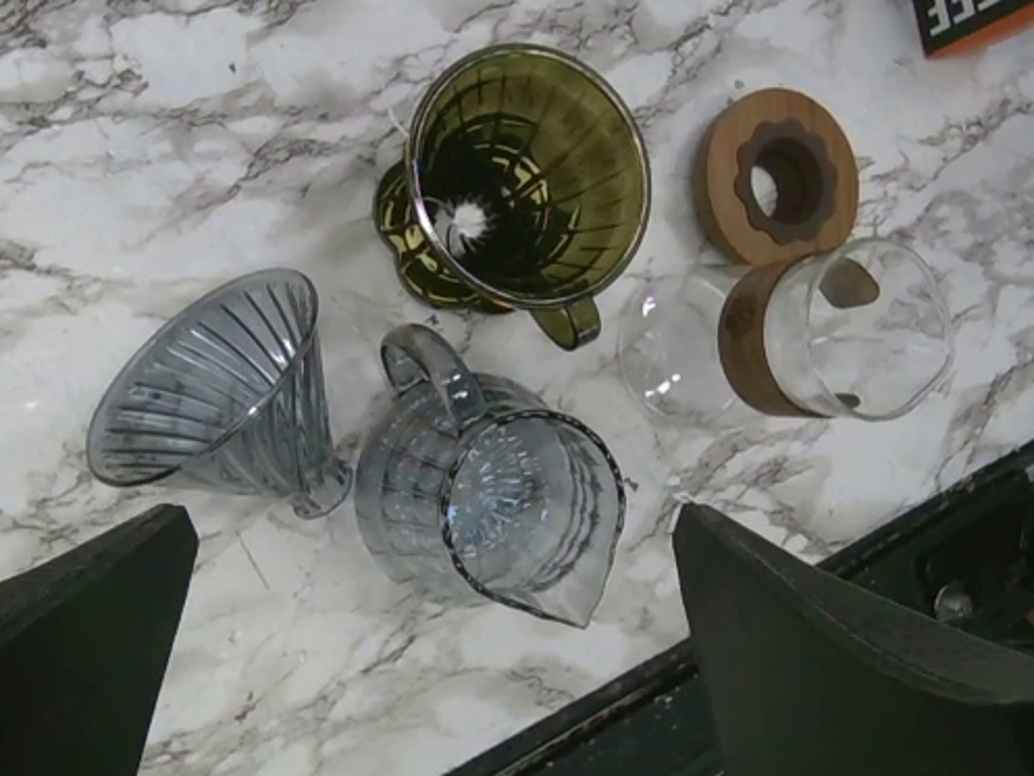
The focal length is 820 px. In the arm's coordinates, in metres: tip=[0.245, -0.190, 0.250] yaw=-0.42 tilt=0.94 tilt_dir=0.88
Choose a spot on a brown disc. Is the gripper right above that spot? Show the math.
Brown disc: pixel (781, 132)
Spot straight below the gripper: (294, 473)
Error right in the image ~ 0.257 m
Error up in the image ~ 0.174 m
Image right, in the arm's axes = (cos(yaw), sin(yaw)) = (cos(-0.42), sin(-0.42)) = (0.913, -0.408)
Image up, in the arm's axes = (-sin(yaw), cos(yaw)) = (0.408, 0.913)
Move = error right * image right + error up * image up = 0.257 * (0.913, -0.408) + 0.174 * (0.408, 0.913) = (0.306, 0.054) m
Goal = tip + move = (0.245, -0.190) + (0.306, 0.054) = (0.551, -0.136) m
Distance to move = sqrt(0.306**2 + 0.054**2) = 0.311 m
Lined up (within 0.02 m)? 0.311 >= 0.02, so no
